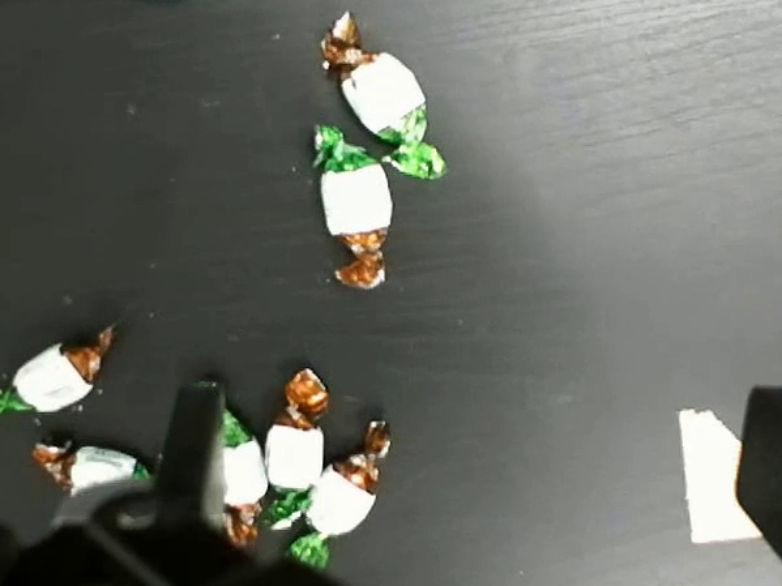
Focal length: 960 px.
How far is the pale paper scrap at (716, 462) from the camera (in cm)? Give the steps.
Real size: about 4.9 cm
Opposite edges: (709, 410), (727, 542)
Apparent size = sqrt((727 - 709)^2 + (542 - 410)^2) = 133 px
Depth = focal length * real size / apparent size = 960 * 4.9 / 133 = 35.4 cm
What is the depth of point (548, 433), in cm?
33.8
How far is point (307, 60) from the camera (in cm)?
32.0
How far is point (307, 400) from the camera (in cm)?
33.9
